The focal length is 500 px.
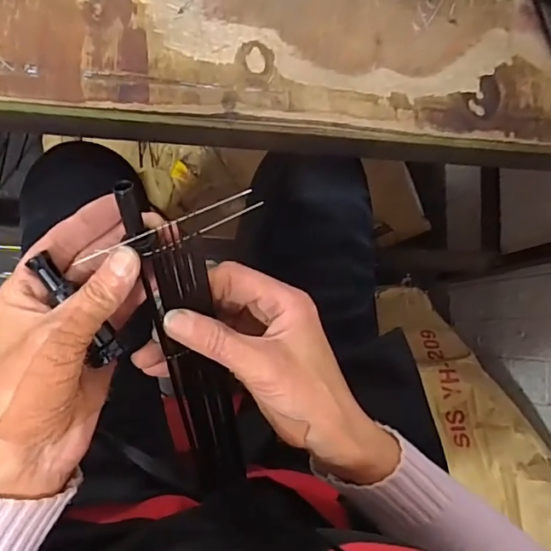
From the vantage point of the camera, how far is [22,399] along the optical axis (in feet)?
0.71

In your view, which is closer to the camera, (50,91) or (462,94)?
(50,91)

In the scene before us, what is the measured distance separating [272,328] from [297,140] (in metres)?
0.17

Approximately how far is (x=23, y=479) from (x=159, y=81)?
10.11 inches

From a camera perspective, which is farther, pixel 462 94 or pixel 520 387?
pixel 520 387

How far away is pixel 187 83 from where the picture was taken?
339mm

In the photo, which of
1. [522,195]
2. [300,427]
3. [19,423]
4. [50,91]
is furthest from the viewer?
[522,195]

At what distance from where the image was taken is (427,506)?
12.16 inches

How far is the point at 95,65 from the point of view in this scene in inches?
12.77

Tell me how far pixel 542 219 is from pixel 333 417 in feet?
2.47

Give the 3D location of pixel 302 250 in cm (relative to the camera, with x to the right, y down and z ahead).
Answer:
(2.0, -1.9, 41.8)

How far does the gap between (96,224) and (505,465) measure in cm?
72.2

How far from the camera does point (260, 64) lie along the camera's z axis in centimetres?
35.4

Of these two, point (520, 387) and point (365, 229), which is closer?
point (365, 229)

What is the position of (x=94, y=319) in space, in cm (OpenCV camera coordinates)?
(-9.0, 2.2, 23.8)

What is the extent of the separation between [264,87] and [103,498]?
33.4 cm

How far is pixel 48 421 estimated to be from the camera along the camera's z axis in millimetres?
222

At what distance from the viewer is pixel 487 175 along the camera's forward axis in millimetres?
1008

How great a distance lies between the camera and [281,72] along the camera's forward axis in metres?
0.36

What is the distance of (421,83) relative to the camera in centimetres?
38.1

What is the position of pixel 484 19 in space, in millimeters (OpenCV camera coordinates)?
(151, -187, 402)

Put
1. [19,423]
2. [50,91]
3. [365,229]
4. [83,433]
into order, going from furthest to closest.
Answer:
[365,229] → [50,91] → [83,433] → [19,423]

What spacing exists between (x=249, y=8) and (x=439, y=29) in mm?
140
